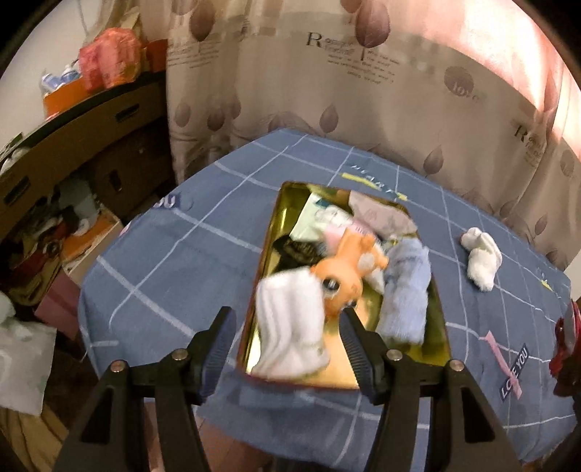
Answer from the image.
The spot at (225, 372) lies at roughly 164 mm from the camera.
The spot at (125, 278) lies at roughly 207 mm from the camera.
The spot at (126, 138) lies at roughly 524 mm from the camera.
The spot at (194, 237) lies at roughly 263 mm from the camera.
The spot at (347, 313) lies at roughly 101 mm from the camera.
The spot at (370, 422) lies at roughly 139 mm from the camera.
